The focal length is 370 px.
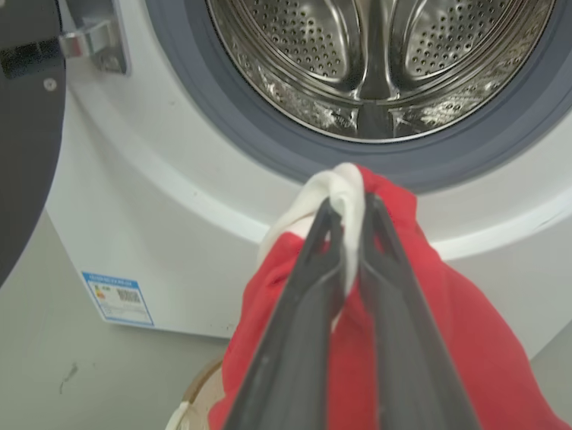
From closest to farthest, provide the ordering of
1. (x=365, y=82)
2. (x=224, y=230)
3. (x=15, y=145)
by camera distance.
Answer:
(x=15, y=145)
(x=224, y=230)
(x=365, y=82)

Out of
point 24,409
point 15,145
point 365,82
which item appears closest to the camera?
point 15,145

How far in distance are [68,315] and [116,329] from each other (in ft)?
0.252

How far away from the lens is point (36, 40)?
9.90 inches

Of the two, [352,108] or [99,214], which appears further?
[352,108]

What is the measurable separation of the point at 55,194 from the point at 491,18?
2.097ft

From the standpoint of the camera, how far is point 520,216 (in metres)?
0.332

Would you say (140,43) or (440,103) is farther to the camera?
(440,103)

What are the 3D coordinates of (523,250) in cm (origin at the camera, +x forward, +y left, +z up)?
(34.2, -23.6, -3.8)

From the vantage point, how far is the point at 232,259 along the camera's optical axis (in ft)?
1.412

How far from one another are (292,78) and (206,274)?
0.399 metres

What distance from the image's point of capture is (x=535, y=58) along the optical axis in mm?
276

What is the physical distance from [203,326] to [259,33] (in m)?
0.479

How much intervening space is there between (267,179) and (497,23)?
479mm

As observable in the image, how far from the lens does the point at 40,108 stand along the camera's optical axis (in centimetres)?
27.5

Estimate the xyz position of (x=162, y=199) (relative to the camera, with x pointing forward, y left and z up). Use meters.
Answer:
(0.387, 0.116, 0.015)

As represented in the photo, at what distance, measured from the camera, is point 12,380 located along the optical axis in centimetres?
56.0

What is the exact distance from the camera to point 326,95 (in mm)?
686

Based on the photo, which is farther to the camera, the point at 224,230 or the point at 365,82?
the point at 365,82

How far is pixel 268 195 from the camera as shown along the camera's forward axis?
384 millimetres

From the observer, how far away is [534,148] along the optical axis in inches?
11.34

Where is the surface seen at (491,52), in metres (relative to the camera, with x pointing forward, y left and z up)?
(0.548, -0.333, 0.268)

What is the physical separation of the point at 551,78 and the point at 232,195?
0.304 metres
